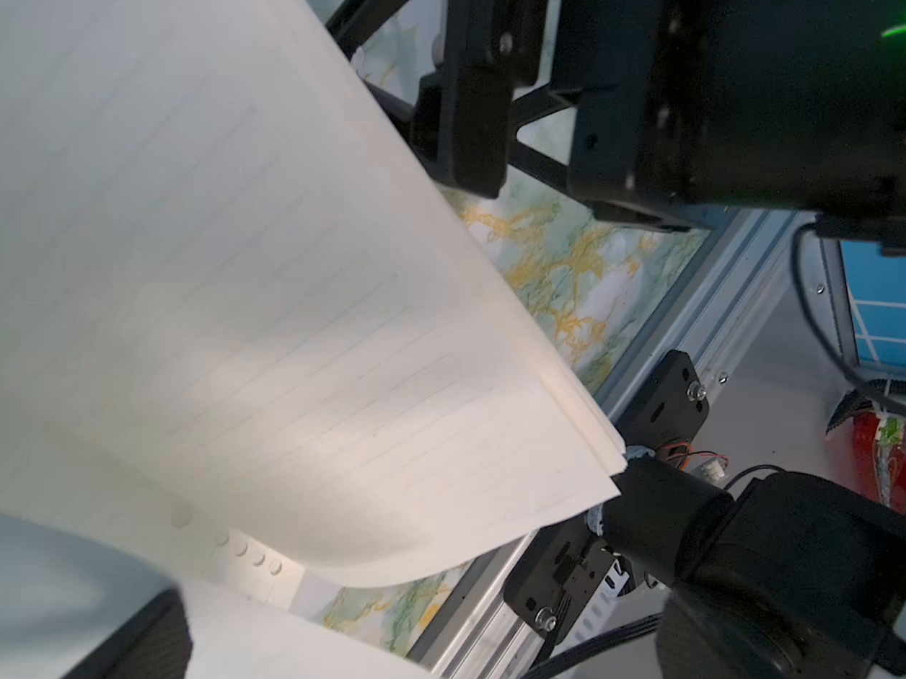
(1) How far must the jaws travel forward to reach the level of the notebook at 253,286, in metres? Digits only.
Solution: 0.03
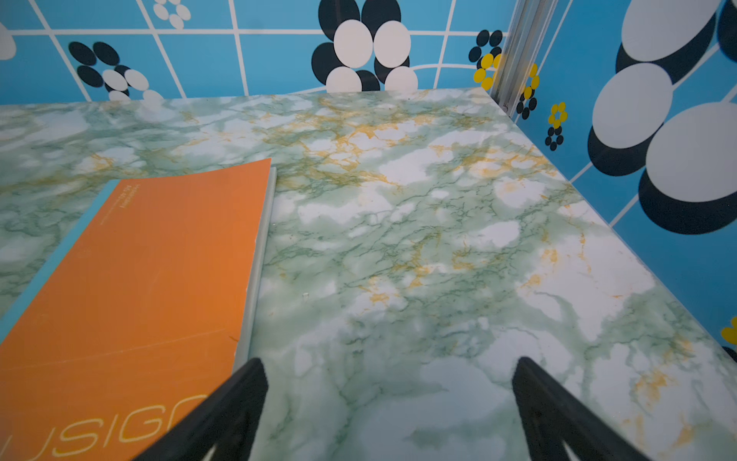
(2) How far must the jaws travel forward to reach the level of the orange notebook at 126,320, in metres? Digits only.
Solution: 0.05
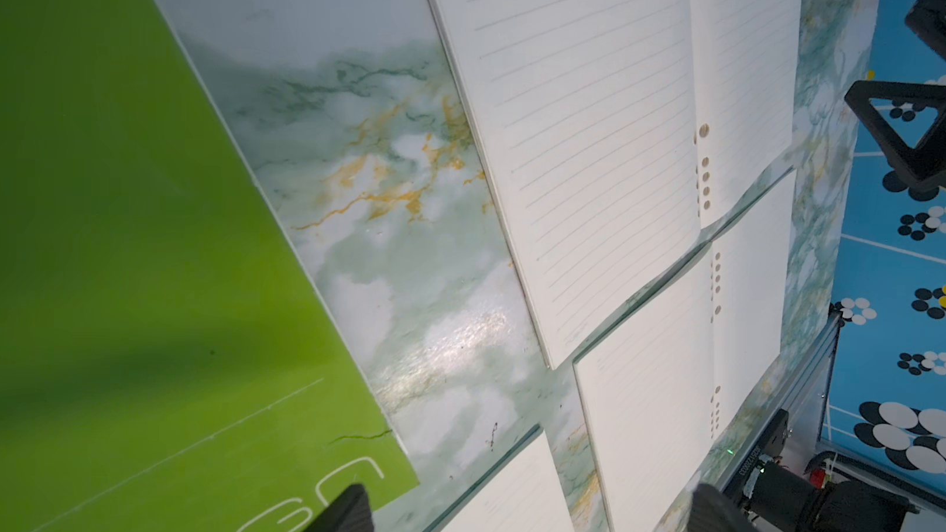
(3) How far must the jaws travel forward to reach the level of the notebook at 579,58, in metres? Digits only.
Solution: 0.13
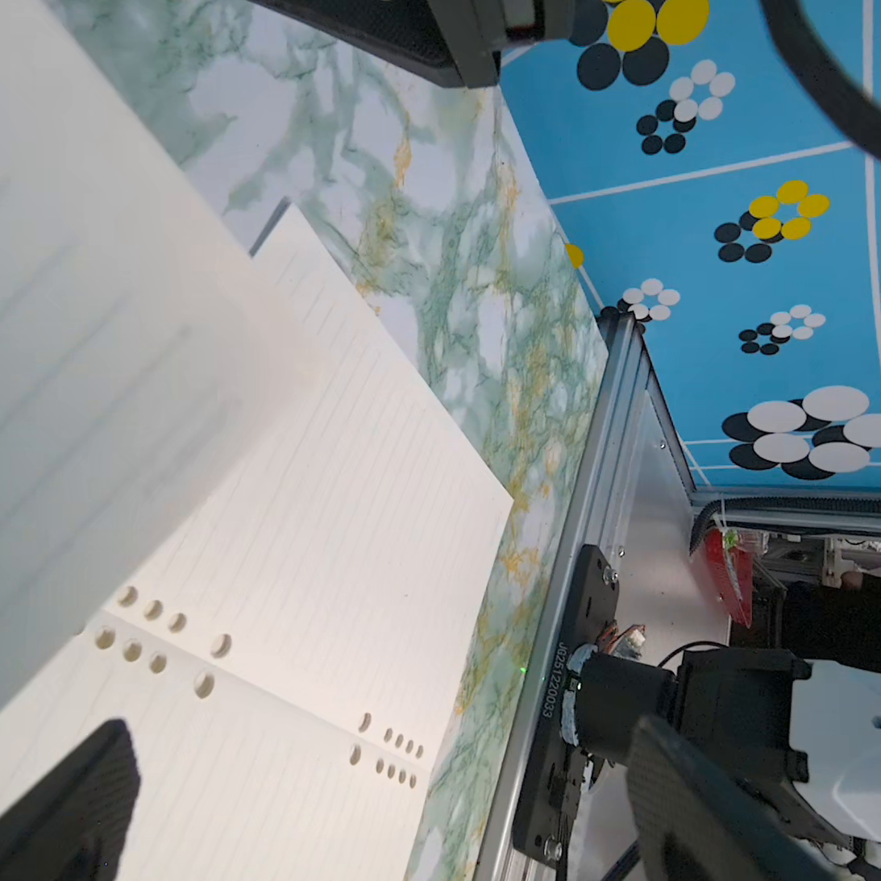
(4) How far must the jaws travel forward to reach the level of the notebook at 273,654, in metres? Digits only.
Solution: 0.08
